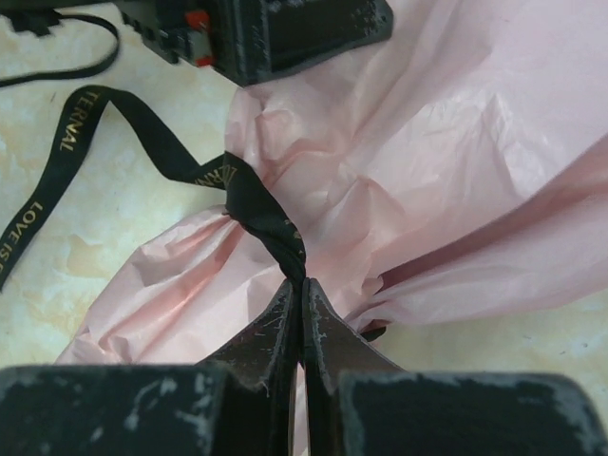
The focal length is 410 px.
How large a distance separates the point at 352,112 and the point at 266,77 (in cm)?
5.3

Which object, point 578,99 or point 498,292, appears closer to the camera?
point 578,99

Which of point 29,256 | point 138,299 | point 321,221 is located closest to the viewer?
point 321,221

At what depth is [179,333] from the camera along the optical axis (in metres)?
0.20

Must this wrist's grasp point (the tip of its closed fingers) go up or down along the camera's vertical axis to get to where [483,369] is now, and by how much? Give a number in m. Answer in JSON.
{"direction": "down", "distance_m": 0.058}

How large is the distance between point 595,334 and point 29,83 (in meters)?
0.44

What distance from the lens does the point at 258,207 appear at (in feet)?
0.60

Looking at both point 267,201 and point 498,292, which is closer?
point 498,292

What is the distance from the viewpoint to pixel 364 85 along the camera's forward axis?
0.604ft

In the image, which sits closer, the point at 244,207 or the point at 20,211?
the point at 244,207

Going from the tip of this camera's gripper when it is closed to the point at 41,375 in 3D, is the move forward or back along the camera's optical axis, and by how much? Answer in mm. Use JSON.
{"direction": "back", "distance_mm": 116}

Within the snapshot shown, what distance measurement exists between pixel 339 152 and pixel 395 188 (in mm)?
35

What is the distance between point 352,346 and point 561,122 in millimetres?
107

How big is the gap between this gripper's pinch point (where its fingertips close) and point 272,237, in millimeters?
35

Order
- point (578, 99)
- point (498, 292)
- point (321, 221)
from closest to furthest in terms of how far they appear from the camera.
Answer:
point (578, 99)
point (498, 292)
point (321, 221)

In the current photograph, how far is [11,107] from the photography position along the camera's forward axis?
336 mm

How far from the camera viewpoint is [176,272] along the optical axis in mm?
217

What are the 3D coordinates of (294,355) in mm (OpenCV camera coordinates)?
(-2, 29, 94)

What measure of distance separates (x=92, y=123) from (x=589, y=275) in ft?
1.08

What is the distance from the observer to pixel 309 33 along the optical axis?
15.2 centimetres

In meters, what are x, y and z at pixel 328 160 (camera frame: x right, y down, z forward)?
(0.011, -0.031, 0.185)

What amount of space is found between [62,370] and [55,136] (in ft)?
1.13

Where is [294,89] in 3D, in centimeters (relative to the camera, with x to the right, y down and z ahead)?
(-0.5, -6.4, 18.9)

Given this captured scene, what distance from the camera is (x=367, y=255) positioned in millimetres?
171

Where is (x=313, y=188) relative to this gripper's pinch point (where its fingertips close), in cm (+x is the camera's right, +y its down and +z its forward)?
(0.5, -3.9, 3.7)

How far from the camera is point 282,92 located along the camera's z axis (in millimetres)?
190

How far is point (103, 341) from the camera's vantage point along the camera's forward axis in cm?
21.8
